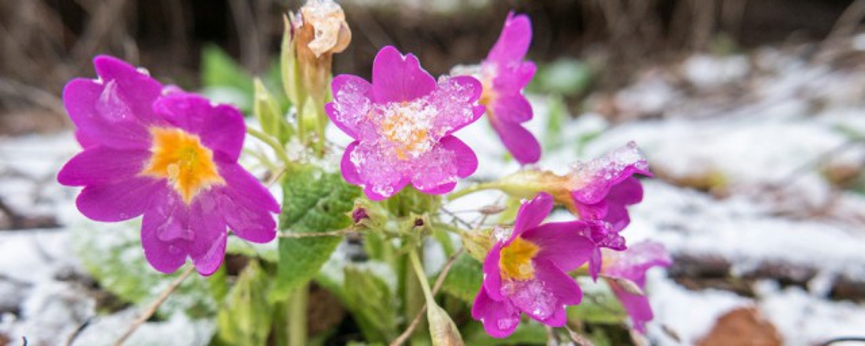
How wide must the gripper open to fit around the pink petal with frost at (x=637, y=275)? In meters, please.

The pink petal with frost at (x=637, y=275): about 0.012 m.

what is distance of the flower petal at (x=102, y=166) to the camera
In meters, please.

Maybe 0.134 m.

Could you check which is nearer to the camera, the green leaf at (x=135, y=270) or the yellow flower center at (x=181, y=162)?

The yellow flower center is nearer the lens.

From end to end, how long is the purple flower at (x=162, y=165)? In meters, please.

Around 0.031 m long.

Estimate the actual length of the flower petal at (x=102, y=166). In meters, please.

I make the flower petal at (x=102, y=166) about 0.011 m.

